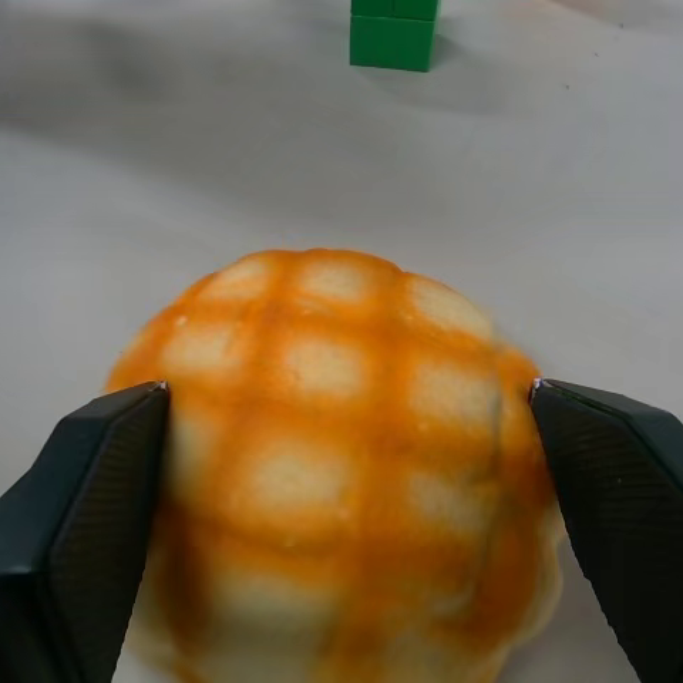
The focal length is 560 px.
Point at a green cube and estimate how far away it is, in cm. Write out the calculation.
Position in the image: (394, 33)
Edge pixels: (350, 40), (431, 46)
Span in pixels = sqrt((431 - 350)**2 + (46 - 40)**2) = 81 px
Physical span ~ 3.2 cm
Depth = focal length * physical span / span in pixels = 560 * 3.2 / 81 = 22.1 cm
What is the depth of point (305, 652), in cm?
7.5
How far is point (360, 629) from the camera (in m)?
0.074
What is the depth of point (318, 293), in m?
0.095
